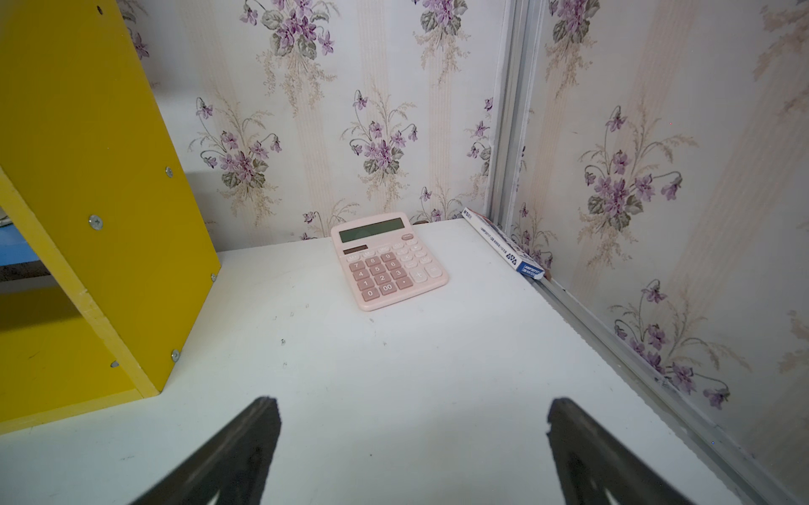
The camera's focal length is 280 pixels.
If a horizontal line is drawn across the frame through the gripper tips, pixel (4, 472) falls below it.
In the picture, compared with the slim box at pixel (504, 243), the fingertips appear lower.
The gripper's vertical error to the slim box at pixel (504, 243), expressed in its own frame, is 90 mm down.
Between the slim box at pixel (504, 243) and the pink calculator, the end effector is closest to the pink calculator.
